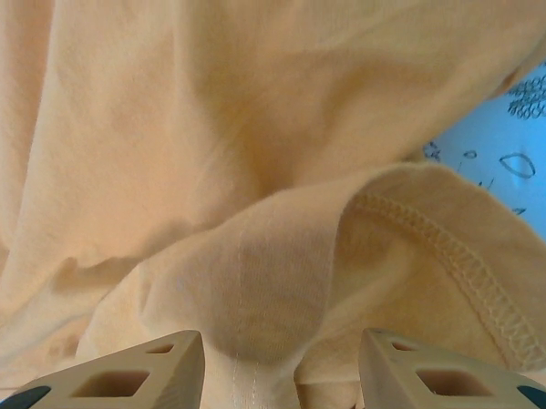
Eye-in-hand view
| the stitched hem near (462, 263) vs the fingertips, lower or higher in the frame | higher |
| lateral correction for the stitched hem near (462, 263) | right |
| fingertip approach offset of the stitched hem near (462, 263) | 1.0 centimeters |
